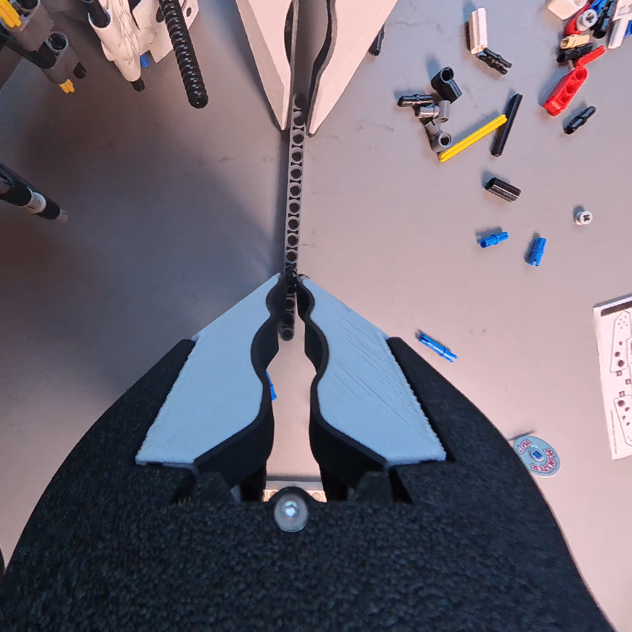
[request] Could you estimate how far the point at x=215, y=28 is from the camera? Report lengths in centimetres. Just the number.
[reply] 14.1
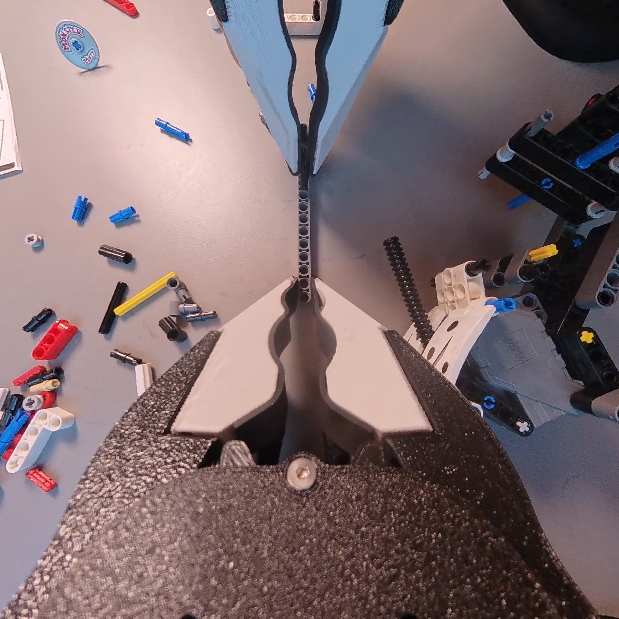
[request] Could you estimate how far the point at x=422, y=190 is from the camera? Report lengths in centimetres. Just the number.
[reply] 16.6
